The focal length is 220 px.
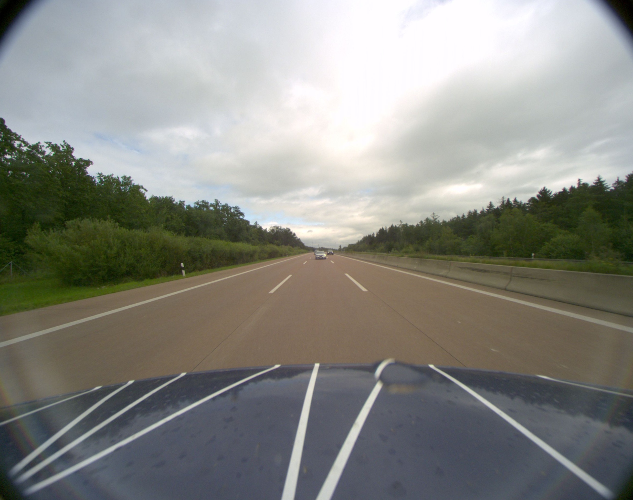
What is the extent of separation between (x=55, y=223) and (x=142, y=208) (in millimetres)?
12159

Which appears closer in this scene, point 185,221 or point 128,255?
point 128,255

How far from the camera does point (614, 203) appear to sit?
236 ft

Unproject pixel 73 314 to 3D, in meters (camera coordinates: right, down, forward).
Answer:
(-7.24, 1.84, 6.59)

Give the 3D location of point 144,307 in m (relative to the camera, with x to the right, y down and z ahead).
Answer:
(-5.73, 1.84, 7.36)

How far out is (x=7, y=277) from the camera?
1785cm

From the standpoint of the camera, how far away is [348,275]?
13858 millimetres

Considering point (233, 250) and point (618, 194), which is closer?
point (233, 250)

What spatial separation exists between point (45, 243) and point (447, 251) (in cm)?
8326

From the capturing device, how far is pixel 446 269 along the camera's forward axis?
11333 mm

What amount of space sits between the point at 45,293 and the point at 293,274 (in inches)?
551

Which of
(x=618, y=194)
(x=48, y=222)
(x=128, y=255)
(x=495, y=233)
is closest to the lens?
(x=128, y=255)

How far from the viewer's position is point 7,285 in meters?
17.5

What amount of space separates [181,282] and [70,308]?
221 inches

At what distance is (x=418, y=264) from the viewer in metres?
14.5

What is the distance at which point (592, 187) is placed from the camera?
251 feet

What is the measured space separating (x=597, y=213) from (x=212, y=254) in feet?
178

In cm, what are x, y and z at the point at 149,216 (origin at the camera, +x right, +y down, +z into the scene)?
(-3473, -736, 4595)

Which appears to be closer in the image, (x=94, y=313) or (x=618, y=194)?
(x=94, y=313)

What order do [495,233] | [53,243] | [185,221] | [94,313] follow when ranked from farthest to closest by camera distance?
[185,221] > [495,233] > [53,243] > [94,313]

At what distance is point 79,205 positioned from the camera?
35.8m

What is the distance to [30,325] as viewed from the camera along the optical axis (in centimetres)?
567

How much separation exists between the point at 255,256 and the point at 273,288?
33.0 m
